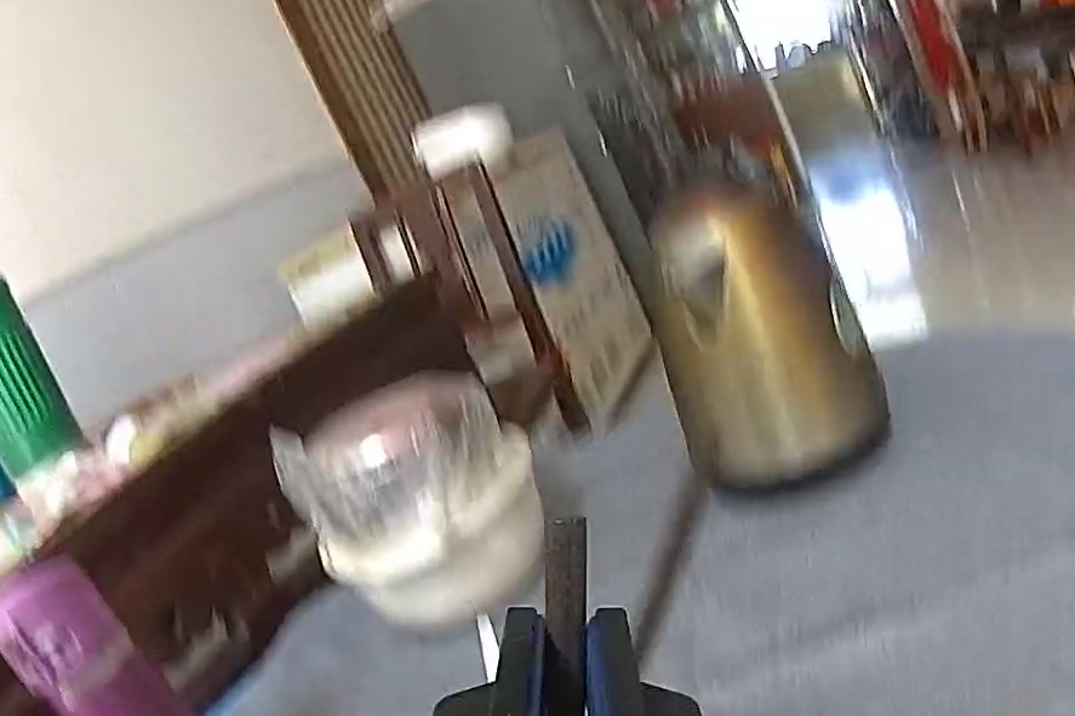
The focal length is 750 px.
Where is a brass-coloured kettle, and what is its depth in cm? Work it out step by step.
Location: (770, 367)
Edges: (717, 184), (804, 478)
Apparent size = √((804 - 717)² + (478 - 184)²) = 307 px
Actual size ≈ 21.0 cm
Distance from the camera = focal length × actual size / apparent size = 750 × 21.0 / 307 = 51.3 cm
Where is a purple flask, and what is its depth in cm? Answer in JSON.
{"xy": [49, 618], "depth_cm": 30.1}
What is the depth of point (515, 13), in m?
2.655
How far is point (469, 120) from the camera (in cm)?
227.9
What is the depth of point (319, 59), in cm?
244.6
